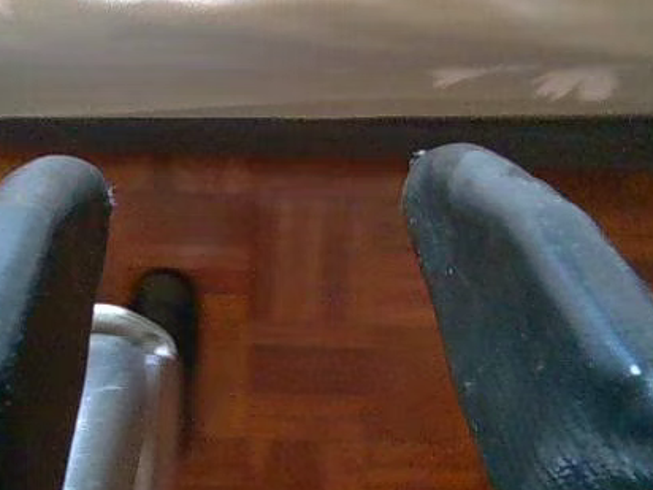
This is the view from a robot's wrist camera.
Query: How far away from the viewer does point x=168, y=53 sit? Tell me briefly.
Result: From the lens, point x=168, y=53 is about 295 mm away.
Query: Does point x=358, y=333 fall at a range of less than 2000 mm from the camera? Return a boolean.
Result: True
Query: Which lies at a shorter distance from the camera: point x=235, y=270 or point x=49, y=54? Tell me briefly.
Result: Depth-wise, of point x=235, y=270 and point x=49, y=54, the nearer is point x=49, y=54.
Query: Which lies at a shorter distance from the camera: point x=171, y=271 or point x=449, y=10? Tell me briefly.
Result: Of point x=449, y=10 and point x=171, y=271, the one nearer the lens is point x=449, y=10.
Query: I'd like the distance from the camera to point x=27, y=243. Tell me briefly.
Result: From where the picture was taken, point x=27, y=243 is about 64 mm away.
